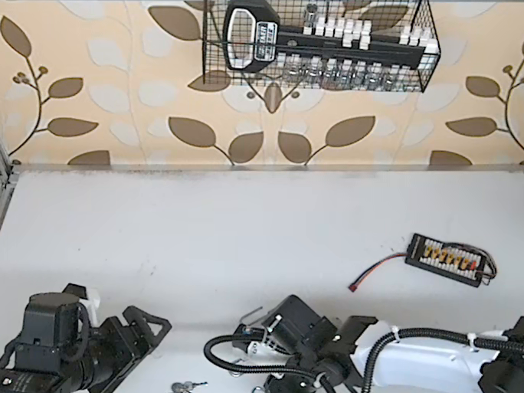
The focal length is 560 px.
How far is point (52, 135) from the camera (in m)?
1.203
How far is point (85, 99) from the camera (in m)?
1.130
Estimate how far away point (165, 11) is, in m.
0.988
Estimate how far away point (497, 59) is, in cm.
105.7
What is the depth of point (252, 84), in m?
1.120
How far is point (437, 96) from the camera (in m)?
1.125
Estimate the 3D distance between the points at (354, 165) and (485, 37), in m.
0.369
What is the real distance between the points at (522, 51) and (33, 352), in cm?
98.1
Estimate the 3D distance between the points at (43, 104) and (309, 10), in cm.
60.1
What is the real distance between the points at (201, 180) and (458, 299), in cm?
56.9
